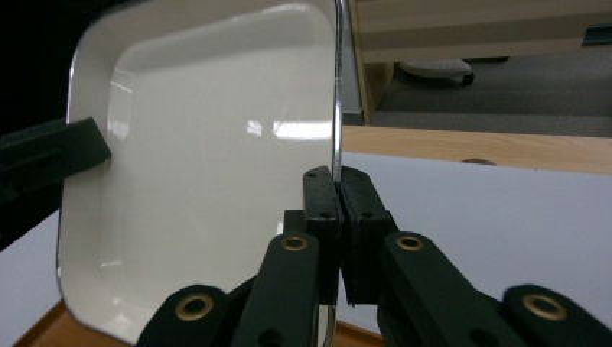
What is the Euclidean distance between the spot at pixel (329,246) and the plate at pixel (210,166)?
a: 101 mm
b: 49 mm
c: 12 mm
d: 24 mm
a: 101 mm
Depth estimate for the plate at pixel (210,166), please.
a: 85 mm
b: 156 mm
b: 156 mm
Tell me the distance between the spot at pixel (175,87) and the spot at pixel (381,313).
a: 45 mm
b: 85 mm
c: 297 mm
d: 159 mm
d: 159 mm
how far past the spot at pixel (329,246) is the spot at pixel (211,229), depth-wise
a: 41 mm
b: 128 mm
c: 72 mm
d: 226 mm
c: 72 mm
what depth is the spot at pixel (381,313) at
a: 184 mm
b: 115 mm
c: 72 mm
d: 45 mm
c: 72 mm
